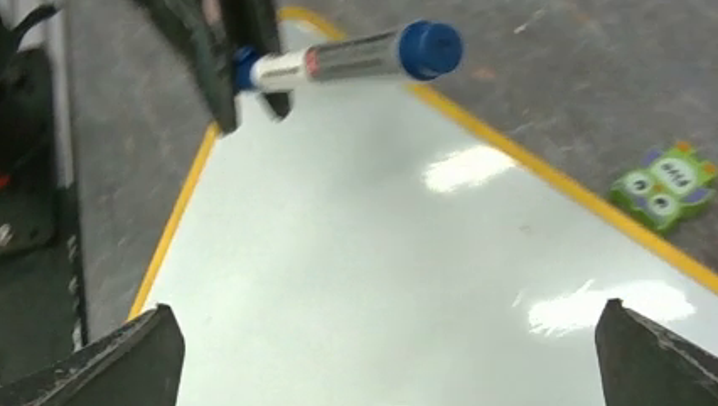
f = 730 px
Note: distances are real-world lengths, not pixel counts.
Question: how far away is the spot at pixel <112, 357> from the spot at pixel <34, 36>
Answer: 62.7 cm

Question: how far away is the spot at pixel <112, 357> from the camera in this shot
Answer: 11.4 cm

Question: So how far is the spot at pixel <341, 325> from the spot at pixel <641, 236>?
Answer: 14.8 cm

Question: What's the spatial distance between the spot at pixel <211, 251> and the spot at pixel <560, 7>?
Answer: 38.7 cm

Question: Along the camera's viewing axis, how much farther is the spot at pixel <432, 320> than the spot at pixel <641, 236>?
Answer: 4.4 cm

